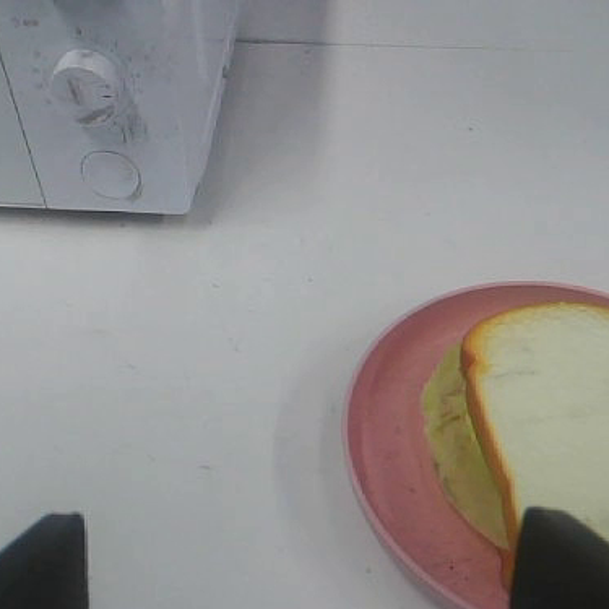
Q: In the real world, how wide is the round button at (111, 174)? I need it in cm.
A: I'd put it at 3.5 centimetres.
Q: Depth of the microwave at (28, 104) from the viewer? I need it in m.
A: 0.463 metres from the camera.
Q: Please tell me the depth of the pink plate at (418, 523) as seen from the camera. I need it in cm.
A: It's roughly 38.9 centimetres from the lens.
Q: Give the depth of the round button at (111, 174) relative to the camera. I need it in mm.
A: 496 millimetres from the camera.
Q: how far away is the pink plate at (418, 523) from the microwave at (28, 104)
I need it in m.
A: Just about 0.315 metres.
